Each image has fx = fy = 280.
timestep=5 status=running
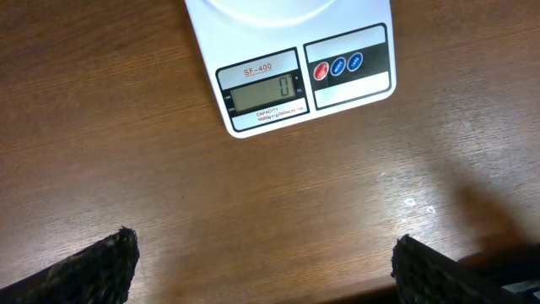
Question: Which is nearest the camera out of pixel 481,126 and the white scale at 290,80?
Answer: the white scale at 290,80

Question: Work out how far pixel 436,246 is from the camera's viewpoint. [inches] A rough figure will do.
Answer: 12 inches

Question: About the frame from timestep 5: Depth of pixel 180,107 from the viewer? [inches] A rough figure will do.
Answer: 10 inches

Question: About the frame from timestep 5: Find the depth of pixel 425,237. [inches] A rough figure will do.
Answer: 12 inches

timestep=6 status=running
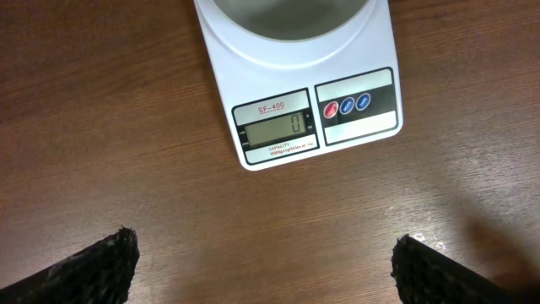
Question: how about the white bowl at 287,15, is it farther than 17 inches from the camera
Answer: no

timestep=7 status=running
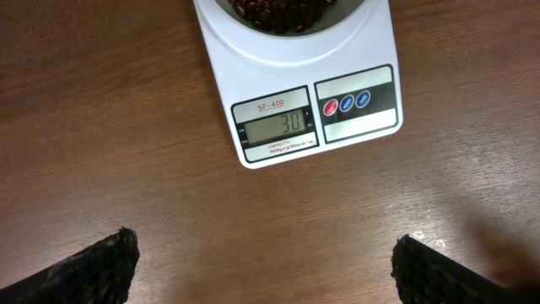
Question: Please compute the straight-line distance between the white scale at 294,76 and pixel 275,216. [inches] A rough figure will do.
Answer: 5 inches

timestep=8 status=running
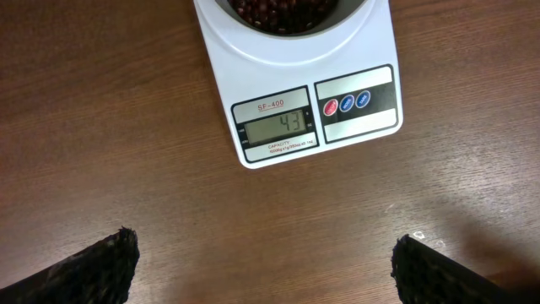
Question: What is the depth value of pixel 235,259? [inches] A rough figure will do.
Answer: 11 inches

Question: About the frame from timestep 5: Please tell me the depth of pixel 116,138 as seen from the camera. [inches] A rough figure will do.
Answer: 10 inches

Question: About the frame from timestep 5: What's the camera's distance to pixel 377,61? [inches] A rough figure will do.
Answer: 9 inches

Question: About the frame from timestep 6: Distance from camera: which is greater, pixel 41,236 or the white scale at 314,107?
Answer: pixel 41,236

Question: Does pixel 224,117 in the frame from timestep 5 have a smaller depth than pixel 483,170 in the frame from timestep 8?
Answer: yes

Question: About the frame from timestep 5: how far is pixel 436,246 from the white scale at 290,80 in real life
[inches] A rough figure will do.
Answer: 10 inches

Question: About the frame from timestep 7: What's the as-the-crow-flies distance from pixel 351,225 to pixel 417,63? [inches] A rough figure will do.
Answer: 7 inches

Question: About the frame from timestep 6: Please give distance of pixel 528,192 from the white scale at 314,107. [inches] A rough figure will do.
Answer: 10 inches

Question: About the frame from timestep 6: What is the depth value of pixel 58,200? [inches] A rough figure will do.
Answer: 11 inches

